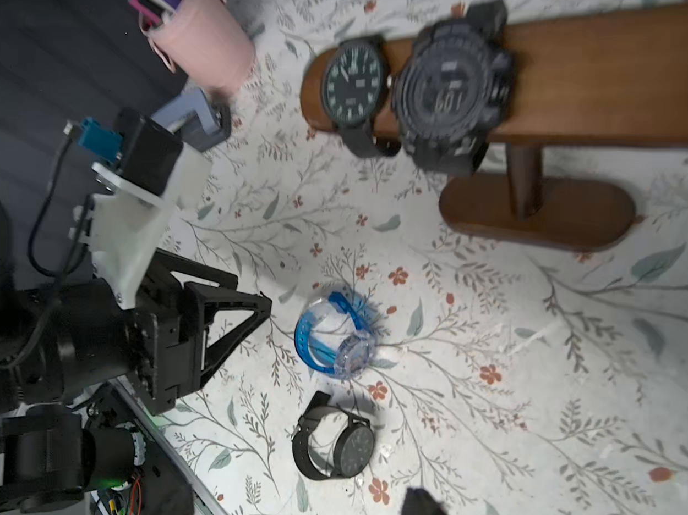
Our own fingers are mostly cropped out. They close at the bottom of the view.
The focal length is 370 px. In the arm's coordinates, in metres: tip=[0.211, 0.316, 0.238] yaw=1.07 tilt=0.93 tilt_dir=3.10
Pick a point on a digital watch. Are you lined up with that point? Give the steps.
Digital watch: pixel (453, 92)
Where the gripper would land if lowered straight down: (456, 463)
Error right in the picture ≈ 0.046 m
Error up in the picture ≈ 0.158 m
Picture right, in the arm's axes = (cos(yaw), sin(yaw)) = (cos(1.07), sin(1.07)) = (0.480, 0.877)
Picture up, in the arm's axes = (-sin(yaw), cos(yaw)) = (-0.877, 0.480)
Move = error right × picture right + error up × picture up = 0.046 × (0.480, 0.877) + 0.158 × (-0.877, 0.480) = (-0.116, 0.116) m
New position = tip + move = (0.211, 0.316) + (-0.116, 0.116) = (0.095, 0.432) m
Distance to move = √((-0.116)² + 0.116²) = 0.164 m
Lined up (within 0.02 m)? 0.164 ≥ 0.02, so no
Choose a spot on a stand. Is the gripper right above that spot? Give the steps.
Stand: pixel (676, 65)
Where the gripper would land if lowered straight down: (456, 463)
Error right in the picture ≈ 0.121 m
Error up in the picture ≈ 0.140 m
Picture right, in the arm's axes = (cos(yaw), sin(yaw)) = (cos(1.07), sin(1.07)) = (0.480, 0.877)
Picture up, in the arm's axes = (-sin(yaw), cos(yaw)) = (-0.877, 0.480)
Move = error right × picture right + error up × picture up = 0.121 × (0.480, 0.877) + 0.140 × (-0.877, 0.480) = (-0.065, 0.173) m
New position = tip + move = (0.211, 0.316) + (-0.065, 0.173) = (0.146, 0.489) m
Distance to move = √((-0.065)² + 0.173²) = 0.185 m
Lined up (within 0.02 m)? 0.185 ≥ 0.02, so no
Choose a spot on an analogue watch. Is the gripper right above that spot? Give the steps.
Analogue watch: pixel (352, 83)
Where the gripper would land if lowered straight down: (456, 463)
Error right in the picture ≈ -0.005 m
Error up in the picture ≈ 0.192 m
Picture right, in the arm's axes = (cos(yaw), sin(yaw)) = (cos(1.07), sin(1.07)) = (0.480, 0.877)
Picture up, in the arm's axes = (-sin(yaw), cos(yaw)) = (-0.877, 0.480)
Move = error right × picture right + error up × picture up = -0.005 × (0.480, 0.877) + 0.192 × (-0.877, 0.480) = (-0.171, 0.088) m
New position = tip + move = (0.211, 0.316) + (-0.171, 0.088) = (0.040, 0.404) m
Distance to move = √((-0.171)² + 0.088²) = 0.192 m
Lined up (within 0.02 m)? 0.192 ≥ 0.02, so no
